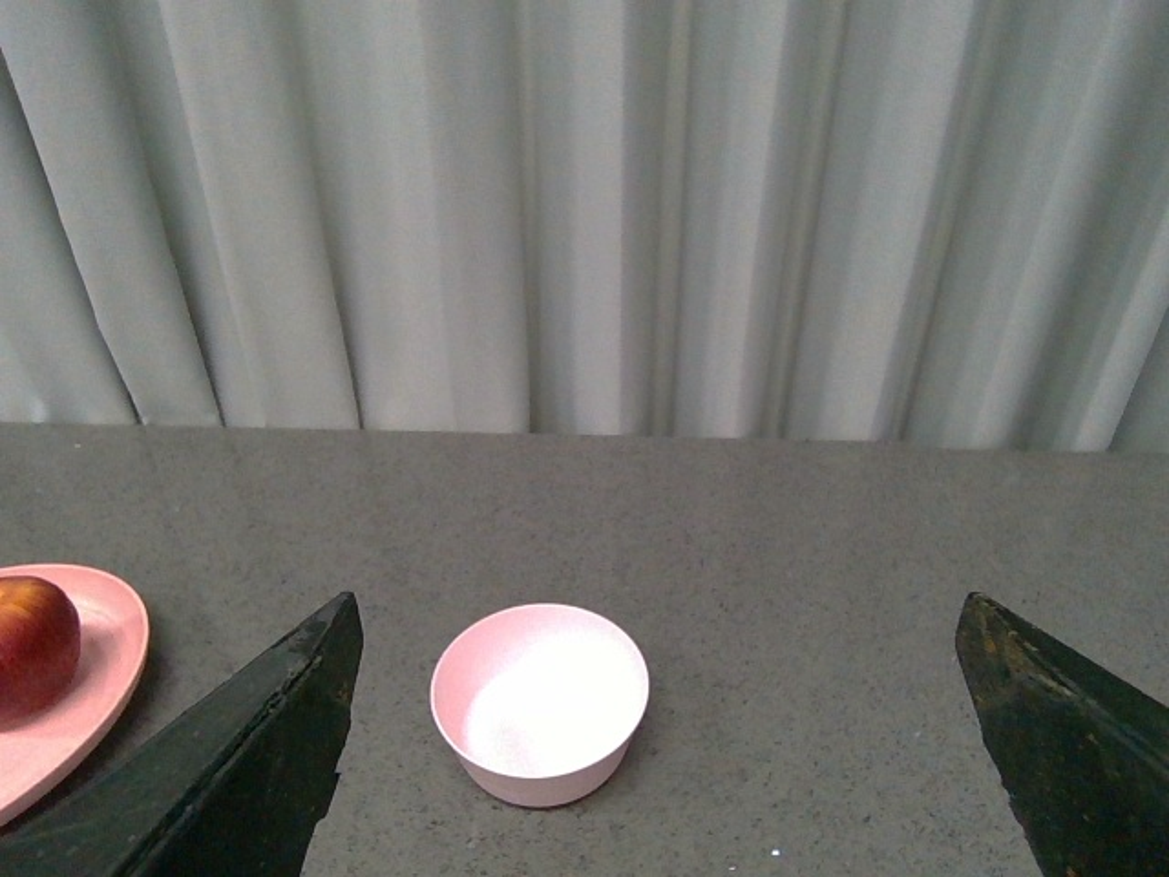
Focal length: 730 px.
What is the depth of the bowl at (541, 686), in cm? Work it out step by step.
Physical size ≈ 12.3 cm
Opposite edges: (489, 616), (602, 784)
Apparent size = √((602 - 489)² + (784 - 616)²) = 202 px
Distance from the camera = focal length · physical size / apparent size = 730 · 12.3 / 202 = 44.5 cm
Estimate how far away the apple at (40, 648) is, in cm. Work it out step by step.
Physical size ≈ 7.7 cm
Opposite edges: (40, 578), (40, 709)
Apparent size = 709 - 578 = 131 px
Distance from the camera = focal length · physical size / apparent size = 730 · 7.7 / 131 = 42.9 cm
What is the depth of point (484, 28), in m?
0.558
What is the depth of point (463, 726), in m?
0.424
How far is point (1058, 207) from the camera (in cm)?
61.1
